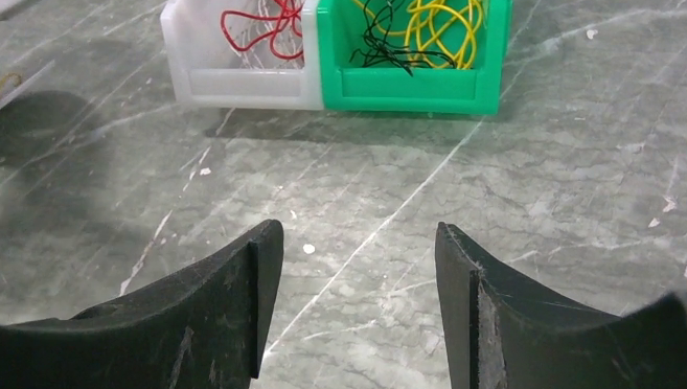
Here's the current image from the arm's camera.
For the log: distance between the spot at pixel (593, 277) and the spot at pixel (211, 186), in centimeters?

Roughly 27 centimeters.

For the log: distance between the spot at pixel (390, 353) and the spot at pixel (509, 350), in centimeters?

Roughly 21 centimeters.

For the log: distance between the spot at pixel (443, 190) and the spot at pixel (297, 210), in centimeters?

Roughly 10 centimeters.

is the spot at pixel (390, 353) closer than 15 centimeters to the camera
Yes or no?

No.

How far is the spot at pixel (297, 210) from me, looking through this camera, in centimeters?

Looks like 32 centimeters.

